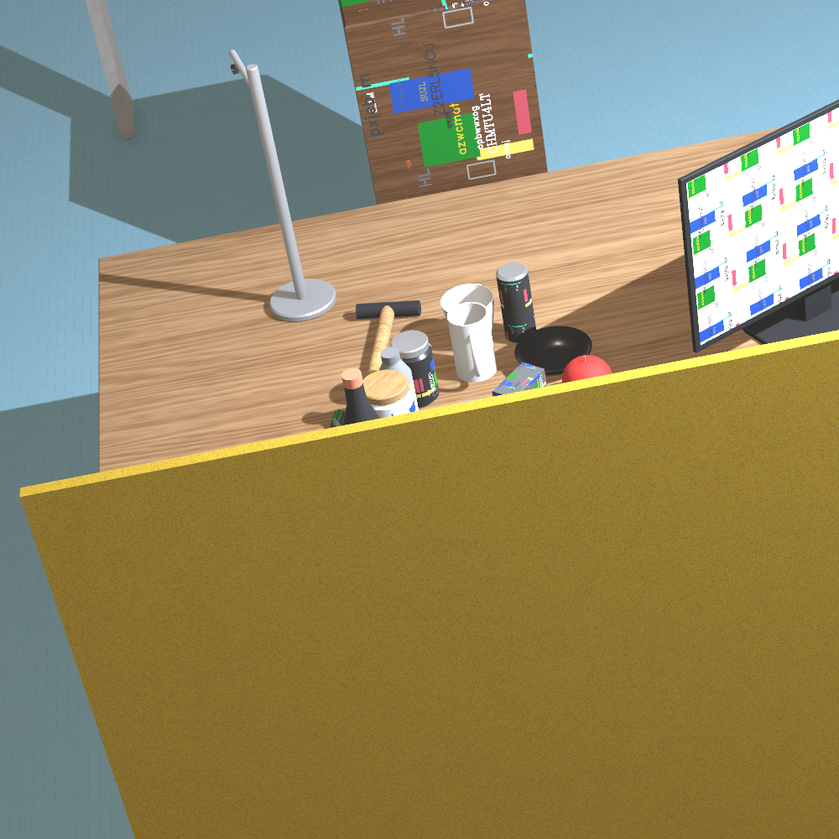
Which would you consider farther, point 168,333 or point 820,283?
point 168,333

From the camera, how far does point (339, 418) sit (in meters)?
3.518

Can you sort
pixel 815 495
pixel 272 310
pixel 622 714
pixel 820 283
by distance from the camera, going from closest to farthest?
pixel 815 495
pixel 622 714
pixel 820 283
pixel 272 310

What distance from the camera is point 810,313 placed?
139.52 inches

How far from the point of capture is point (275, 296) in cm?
383.6

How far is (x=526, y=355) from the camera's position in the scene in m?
3.587

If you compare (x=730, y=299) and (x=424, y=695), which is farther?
(x=730, y=299)

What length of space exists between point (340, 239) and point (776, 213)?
36.38 inches

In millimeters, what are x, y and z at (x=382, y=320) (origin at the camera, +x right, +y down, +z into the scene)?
(-64, -170, 3707)

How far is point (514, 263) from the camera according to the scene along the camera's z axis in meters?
3.586

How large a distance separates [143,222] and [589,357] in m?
2.187

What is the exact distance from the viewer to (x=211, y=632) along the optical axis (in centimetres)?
303.0

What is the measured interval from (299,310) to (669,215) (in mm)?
684

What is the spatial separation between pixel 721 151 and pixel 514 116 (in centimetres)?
65.7

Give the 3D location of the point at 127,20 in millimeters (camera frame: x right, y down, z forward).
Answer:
(-847, -1156, 6299)

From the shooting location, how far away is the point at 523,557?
3017 mm

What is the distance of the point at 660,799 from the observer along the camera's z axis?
10.950 ft
